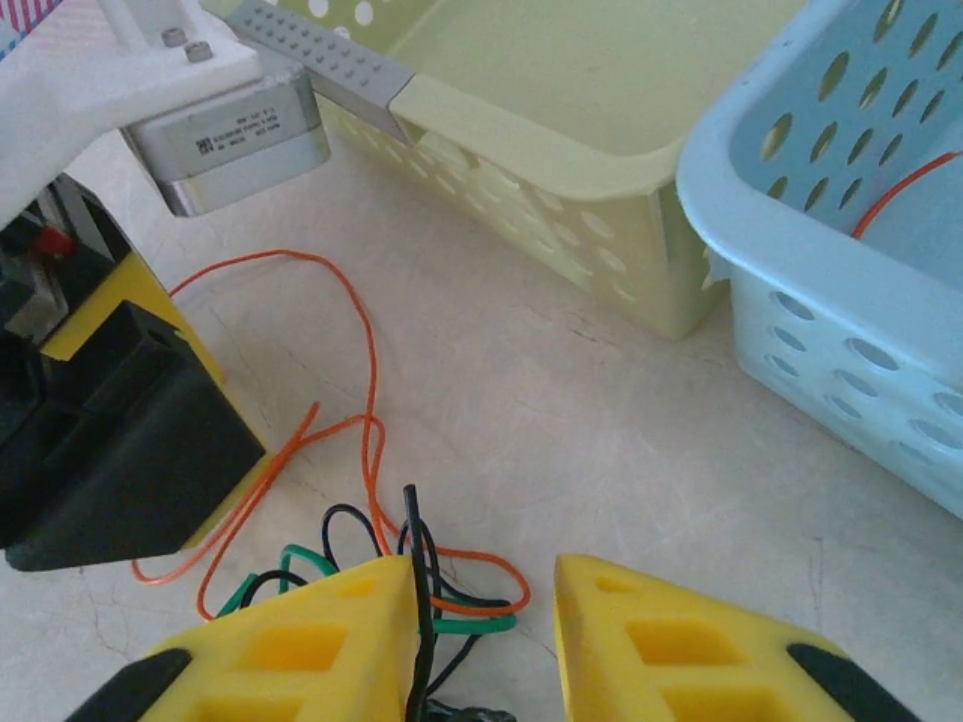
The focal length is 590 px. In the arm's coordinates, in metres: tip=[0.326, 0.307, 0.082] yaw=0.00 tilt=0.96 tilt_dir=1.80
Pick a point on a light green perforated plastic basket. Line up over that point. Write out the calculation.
Light green perforated plastic basket: at (557, 109)
Where the gripper would land: (568, 613)
Offset right in the picture ≈ 0.012 m
Offset up in the picture ≈ 0.172 m
Picture right, in the arm's axes = (cos(yaw), sin(yaw)) = (cos(0.00), sin(0.00)) = (1.000, 0.000)
Picture up, in the arm's axes = (-sin(yaw), cos(yaw)) = (0.000, 1.000)
Move = offset right × picture right + offset up × picture up = 0.012 × (1.000, 0.000) + 0.172 × (0.000, 1.000) = (0.012, 0.172) m
Goal = tip + move = (0.326, 0.307) + (0.012, 0.172) = (0.338, 0.479) m
Length of the move = √(0.012² + 0.172²) = 0.172 m
Lined up before the move (within 0.02 m)? 0.172 ≥ 0.02, so no
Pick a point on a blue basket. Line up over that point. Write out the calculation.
Blue basket: at (847, 324)
Where the gripper would land: (568, 613)
Offset right in the picture ≈ 0.056 m
Offset up in the picture ≈ 0.028 m
Picture right, in the arm's axes = (cos(yaw), sin(yaw)) = (cos(0.00), sin(0.00)) = (1.000, 0.000)
Picture up, in the arm's axes = (-sin(yaw), cos(yaw)) = (0.000, 1.000)
Move = offset right × picture right + offset up × picture up = 0.056 × (1.000, 0.000) + 0.028 × (0.000, 1.000) = (0.056, 0.028) m
Goal = tip + move = (0.326, 0.307) + (0.056, 0.028) = (0.382, 0.335) m
Length of the move = √(0.056² + 0.028²) = 0.063 m
Lined up before the move (within 0.02 m)? 0.063 ≥ 0.02, so no
